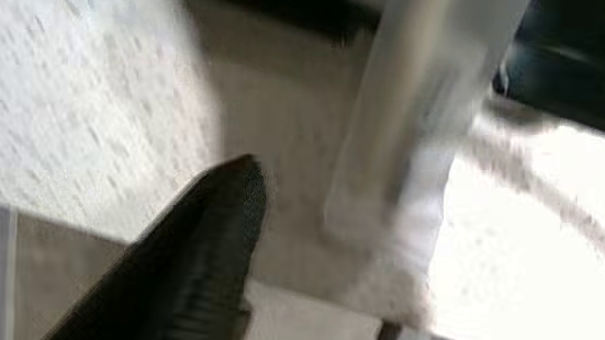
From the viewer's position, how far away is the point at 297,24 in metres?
0.205

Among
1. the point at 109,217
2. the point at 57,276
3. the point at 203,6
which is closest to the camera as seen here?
the point at 203,6

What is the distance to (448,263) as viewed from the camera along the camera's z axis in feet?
0.966

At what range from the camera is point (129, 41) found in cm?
27.5

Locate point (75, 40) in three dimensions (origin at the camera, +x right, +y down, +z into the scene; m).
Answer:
(-0.078, -0.045, 0.279)

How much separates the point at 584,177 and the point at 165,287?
214 mm

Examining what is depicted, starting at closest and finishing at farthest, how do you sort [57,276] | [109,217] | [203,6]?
[203,6] → [109,217] → [57,276]

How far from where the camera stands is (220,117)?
0.283 meters

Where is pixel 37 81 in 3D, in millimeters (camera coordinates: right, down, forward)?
(-94, -32, 291)

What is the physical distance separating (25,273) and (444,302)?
0.496m

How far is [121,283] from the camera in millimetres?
91

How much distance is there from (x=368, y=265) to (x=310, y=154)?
2.21 inches

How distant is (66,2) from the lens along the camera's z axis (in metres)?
0.273

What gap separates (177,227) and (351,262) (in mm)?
209

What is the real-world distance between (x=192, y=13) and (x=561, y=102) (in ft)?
0.431

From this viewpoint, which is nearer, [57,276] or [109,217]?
[109,217]

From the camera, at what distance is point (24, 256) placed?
2.242 ft

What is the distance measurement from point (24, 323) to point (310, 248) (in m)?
0.520

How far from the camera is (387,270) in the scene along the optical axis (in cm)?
30.2

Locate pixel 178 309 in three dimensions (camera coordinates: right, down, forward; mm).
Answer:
(-14, 16, 86)

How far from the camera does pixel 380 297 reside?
31.1 centimetres

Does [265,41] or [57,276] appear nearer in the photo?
[265,41]
